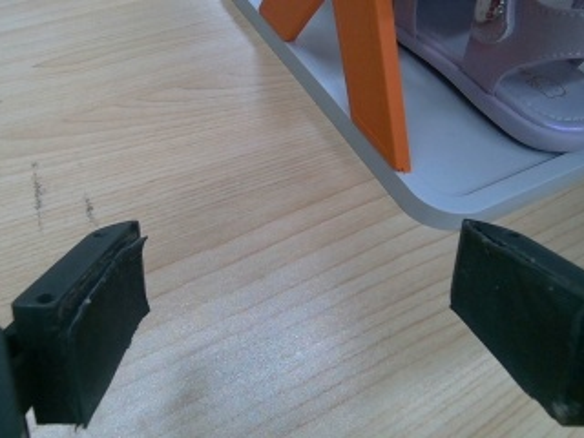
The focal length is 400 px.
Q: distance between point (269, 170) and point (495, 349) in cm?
I get 12.4 centimetres.
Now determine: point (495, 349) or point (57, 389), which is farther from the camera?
Farther: point (495, 349)
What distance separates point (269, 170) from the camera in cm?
It's 18.8 centimetres away.
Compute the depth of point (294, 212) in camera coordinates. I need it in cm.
It's 17.6 centimetres away.
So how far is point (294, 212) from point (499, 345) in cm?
Estimated: 10.2 centimetres.
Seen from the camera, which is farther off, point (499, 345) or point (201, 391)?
Point (201, 391), it's more distant.
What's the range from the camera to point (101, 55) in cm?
That's 22.8 centimetres.
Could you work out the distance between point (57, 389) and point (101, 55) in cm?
Close to 22.3 centimetres.
